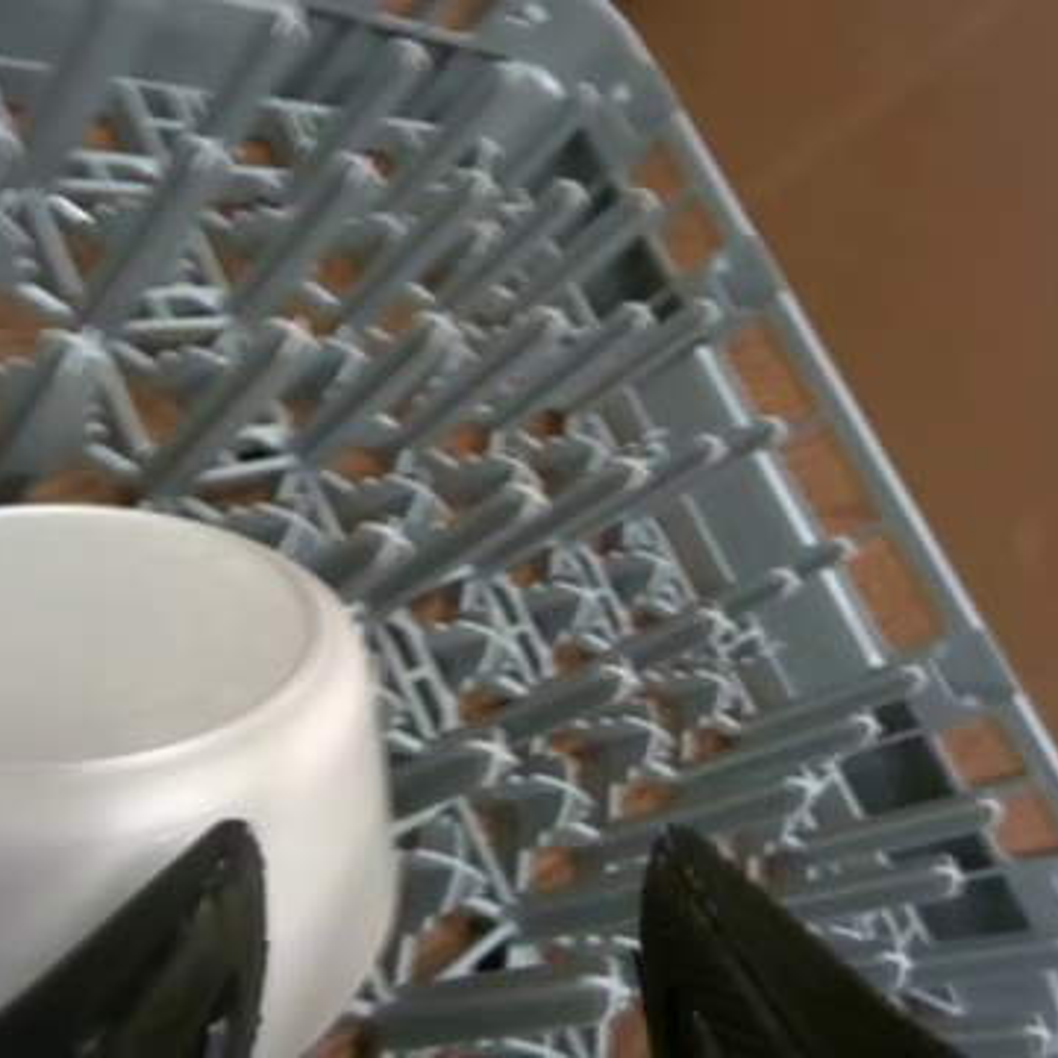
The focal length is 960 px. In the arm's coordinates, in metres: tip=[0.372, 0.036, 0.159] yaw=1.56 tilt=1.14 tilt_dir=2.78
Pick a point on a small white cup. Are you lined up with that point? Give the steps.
Small white cup: pixel (36, 686)
Going straight down, the gripper lands at: (5, 1016)
Offset right in the picture: about -0.030 m (measured parallel to the ground, though from here the point appears right of the landing spot)
Offset up in the picture: about 0.034 m
Picture right, in the arm's axes = (cos(yaw), sin(yaw)) = (cos(1.56), sin(1.56)) = (0.011, 1.000)
Picture up, in the arm's axes = (-sin(yaw), cos(yaw)) = (-1.000, 0.011)
Move = offset right * picture right + offset up * picture up = -0.030 * (0.011, 1.000) + 0.034 * (-1.000, 0.011) = (-0.034, -0.030) m
Goal = tip + move = (0.372, 0.036) + (-0.034, -0.030) = (0.338, 0.006) m
Length of the move = sqrt((-0.034)^2 + (-0.030)^2) = 0.045 m
Lined up (within 0.02 m)? 0.045 >= 0.02, so no
